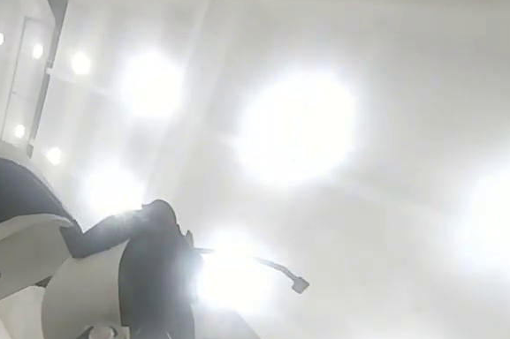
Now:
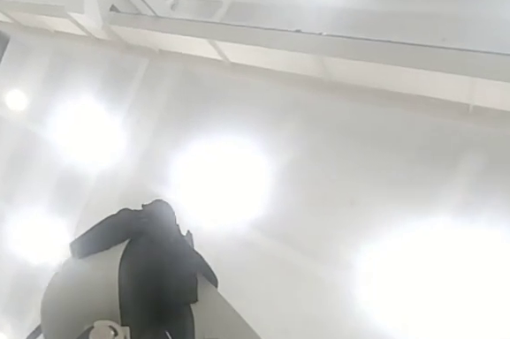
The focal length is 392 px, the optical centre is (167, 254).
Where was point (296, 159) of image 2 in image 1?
[383, 88]
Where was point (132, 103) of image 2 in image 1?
[195, 50]
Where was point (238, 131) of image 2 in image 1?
[313, 65]
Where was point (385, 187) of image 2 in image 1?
[497, 109]
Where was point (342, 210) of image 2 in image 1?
[440, 142]
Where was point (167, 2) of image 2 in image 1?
out of view
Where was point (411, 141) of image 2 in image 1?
out of view
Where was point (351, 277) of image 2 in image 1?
[451, 217]
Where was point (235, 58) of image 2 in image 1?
out of view
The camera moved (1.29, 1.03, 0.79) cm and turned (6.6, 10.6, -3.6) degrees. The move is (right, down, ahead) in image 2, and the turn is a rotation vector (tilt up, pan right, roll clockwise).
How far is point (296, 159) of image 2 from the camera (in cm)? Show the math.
Match in image 1: (383, 88)
Lens distortion: small
Without the rotation = (383, 88) rotated by (-6.6, -10.6, 3.6) degrees = (298, 160)
Disparity in x = 298 - 296 = 2 px, too small to triangulate
Estimated depth ≈ 430.9 cm
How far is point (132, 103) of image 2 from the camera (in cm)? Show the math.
Match in image 1: (195, 50)
Lens distortion: small
Without the rotation = (195, 50) rotated by (-6.6, -10.6, 3.6) degrees = (133, 104)
Disparity in x = 133 - 132 = 1 px, too small to triangulate
Estimated depth ≈ 531.7 cm
